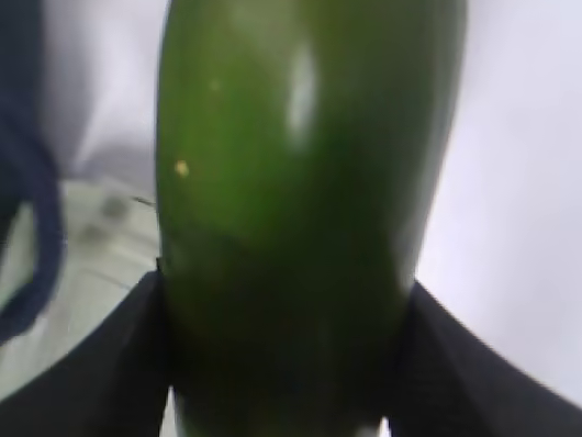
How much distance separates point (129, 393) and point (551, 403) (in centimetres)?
6.0

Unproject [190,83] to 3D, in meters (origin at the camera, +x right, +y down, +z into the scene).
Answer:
(-0.015, -0.021, 0.082)

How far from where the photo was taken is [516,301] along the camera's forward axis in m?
0.291

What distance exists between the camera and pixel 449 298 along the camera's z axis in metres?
0.292

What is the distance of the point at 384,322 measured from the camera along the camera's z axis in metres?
0.100

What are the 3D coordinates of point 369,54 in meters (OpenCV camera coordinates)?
(0.011, -0.023, 0.075)

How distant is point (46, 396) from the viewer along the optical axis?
7.4 cm

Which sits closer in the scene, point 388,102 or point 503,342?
point 388,102

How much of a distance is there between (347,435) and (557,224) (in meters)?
0.217

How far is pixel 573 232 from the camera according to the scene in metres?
0.282

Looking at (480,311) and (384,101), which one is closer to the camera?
(384,101)

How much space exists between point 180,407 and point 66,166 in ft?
0.686

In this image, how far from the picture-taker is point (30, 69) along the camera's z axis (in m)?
0.267

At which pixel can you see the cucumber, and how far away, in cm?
(301,170), 8.0 cm

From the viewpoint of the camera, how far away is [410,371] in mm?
96

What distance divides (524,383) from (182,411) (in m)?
0.068

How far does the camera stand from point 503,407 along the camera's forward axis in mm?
71
